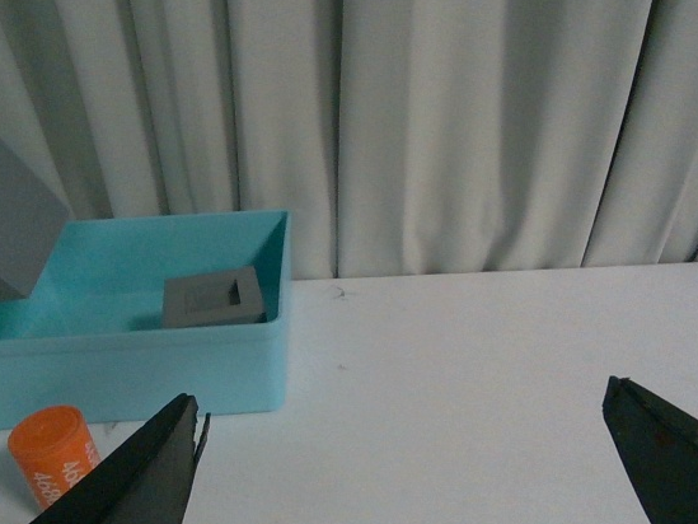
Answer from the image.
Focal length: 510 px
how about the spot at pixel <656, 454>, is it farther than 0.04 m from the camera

Yep

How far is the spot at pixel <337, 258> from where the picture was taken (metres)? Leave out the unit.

0.650

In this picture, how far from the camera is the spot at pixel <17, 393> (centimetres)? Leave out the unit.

40.4

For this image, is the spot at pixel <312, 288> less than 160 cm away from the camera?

Yep

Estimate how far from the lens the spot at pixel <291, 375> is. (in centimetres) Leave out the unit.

49.7

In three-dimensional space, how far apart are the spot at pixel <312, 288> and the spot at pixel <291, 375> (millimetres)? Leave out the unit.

161

